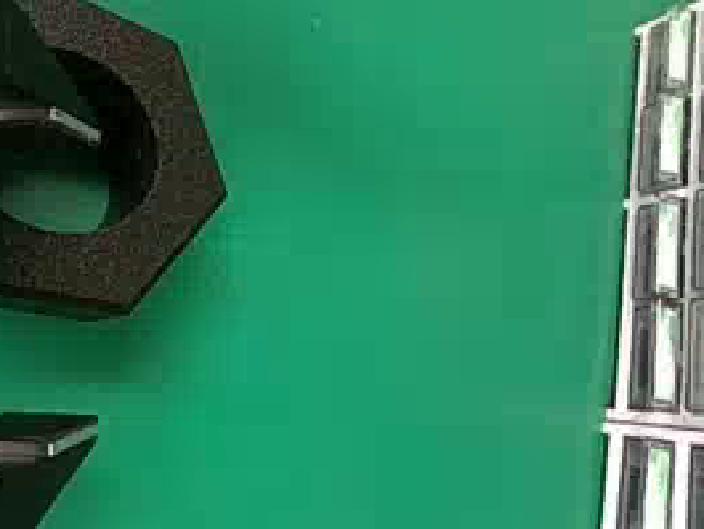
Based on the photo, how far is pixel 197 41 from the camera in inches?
9.37

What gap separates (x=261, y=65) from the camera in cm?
25.5

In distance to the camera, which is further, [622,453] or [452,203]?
[622,453]

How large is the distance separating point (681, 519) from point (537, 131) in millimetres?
254

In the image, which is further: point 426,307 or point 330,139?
point 426,307

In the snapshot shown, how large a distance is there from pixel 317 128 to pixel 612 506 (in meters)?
0.306

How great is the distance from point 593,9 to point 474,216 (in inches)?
9.07

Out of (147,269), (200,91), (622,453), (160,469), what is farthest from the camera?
(622,453)

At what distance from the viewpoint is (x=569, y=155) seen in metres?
0.404

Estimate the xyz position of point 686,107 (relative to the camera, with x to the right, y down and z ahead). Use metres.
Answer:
(0.244, -0.114, 0.421)

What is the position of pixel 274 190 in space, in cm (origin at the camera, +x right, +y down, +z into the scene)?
(-3.4, -3.3, 25.3)

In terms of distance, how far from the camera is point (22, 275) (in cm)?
15.9

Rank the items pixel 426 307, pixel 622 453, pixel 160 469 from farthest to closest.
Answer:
pixel 622 453 > pixel 426 307 > pixel 160 469

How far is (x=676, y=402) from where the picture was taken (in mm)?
361

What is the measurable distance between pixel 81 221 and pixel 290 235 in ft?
0.287

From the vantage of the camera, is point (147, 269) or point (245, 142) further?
point (245, 142)

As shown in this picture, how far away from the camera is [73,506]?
0.624 feet

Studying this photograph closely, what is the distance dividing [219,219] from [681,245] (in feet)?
1.050

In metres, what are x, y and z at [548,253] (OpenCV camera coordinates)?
(0.128, -0.007, 0.376)

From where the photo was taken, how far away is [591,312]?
0.399m

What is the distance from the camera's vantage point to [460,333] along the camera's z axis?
0.319 metres

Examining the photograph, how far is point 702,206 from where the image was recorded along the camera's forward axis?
1.266ft

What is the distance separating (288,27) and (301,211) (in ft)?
0.279
